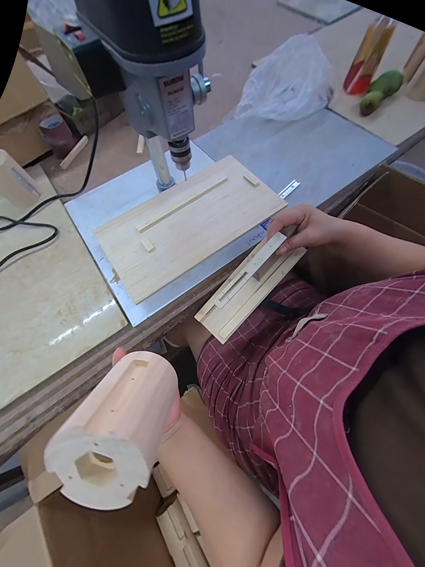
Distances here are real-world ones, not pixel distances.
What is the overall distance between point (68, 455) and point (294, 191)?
1.913ft

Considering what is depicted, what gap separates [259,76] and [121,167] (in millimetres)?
439

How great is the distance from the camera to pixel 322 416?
0.517ft

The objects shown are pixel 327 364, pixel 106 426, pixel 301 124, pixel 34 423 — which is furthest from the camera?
pixel 301 124

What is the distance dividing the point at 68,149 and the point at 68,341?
0.545 metres

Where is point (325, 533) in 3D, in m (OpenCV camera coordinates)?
(0.070, 0.154, 0.126)

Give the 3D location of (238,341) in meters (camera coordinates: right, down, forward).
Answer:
(0.064, 0.140, 0.498)

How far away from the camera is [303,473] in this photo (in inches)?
6.16

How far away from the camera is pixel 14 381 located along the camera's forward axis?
360 millimetres

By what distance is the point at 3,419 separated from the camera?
34.9cm

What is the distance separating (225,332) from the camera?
0.378m

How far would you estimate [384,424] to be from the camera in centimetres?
14.3

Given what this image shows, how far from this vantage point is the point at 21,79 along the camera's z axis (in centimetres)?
45.7

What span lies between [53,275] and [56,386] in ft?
0.738

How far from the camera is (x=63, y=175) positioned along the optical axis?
0.574 meters

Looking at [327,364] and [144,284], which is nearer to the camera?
[327,364]

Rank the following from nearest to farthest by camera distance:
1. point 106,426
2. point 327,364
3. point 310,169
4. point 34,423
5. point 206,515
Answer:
point 106,426 → point 327,364 → point 206,515 → point 34,423 → point 310,169

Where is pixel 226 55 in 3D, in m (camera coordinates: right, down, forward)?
(0.054, -0.906, 0.814)

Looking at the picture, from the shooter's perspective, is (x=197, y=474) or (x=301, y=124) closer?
(x=197, y=474)

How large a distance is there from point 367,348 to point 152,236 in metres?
0.400

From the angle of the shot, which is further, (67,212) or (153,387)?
(67,212)

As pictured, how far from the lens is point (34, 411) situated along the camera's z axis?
36.0 cm

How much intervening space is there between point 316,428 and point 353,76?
87.3cm
